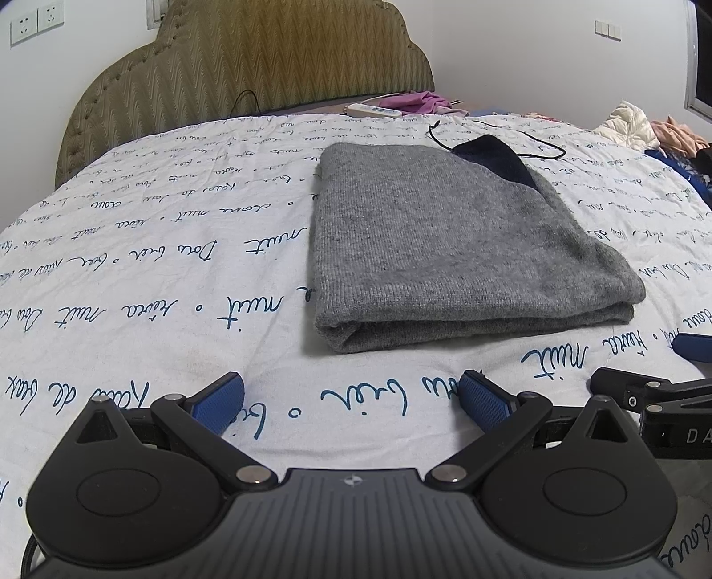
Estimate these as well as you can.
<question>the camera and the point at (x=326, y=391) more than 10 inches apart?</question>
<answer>Nope.</answer>
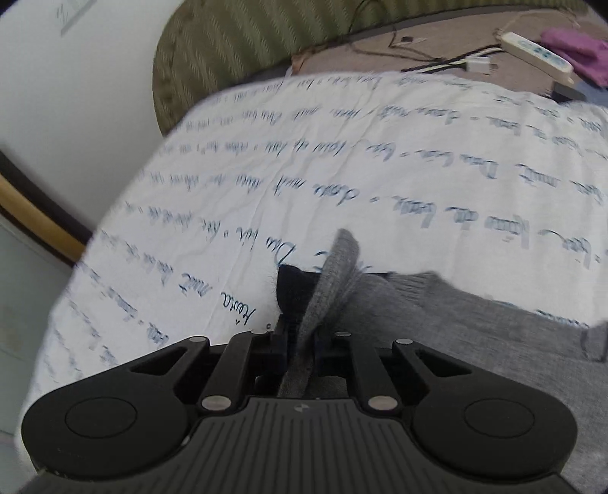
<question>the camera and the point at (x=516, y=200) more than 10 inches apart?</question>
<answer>Nope.</answer>
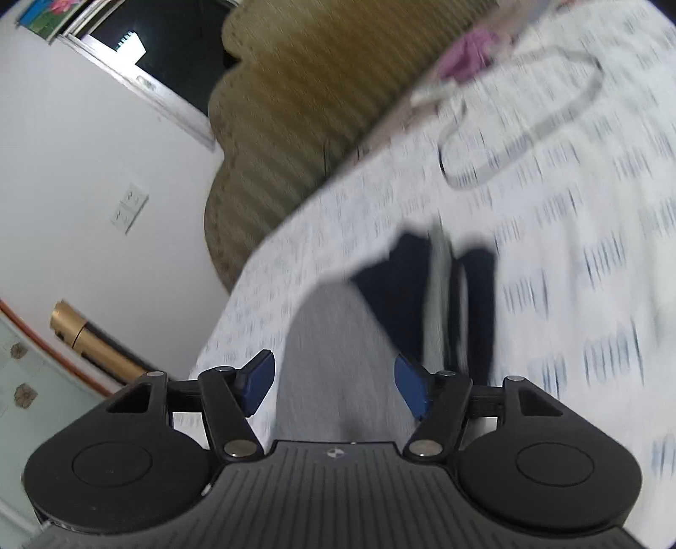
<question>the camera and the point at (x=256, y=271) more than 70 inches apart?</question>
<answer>Nope.</answer>
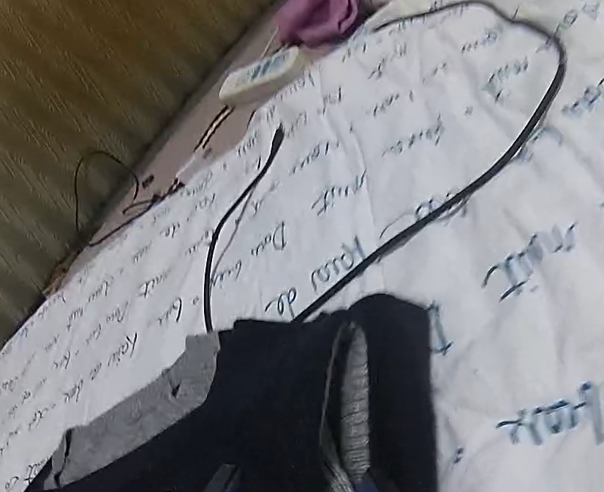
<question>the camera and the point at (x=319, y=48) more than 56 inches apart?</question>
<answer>Nope.</answer>
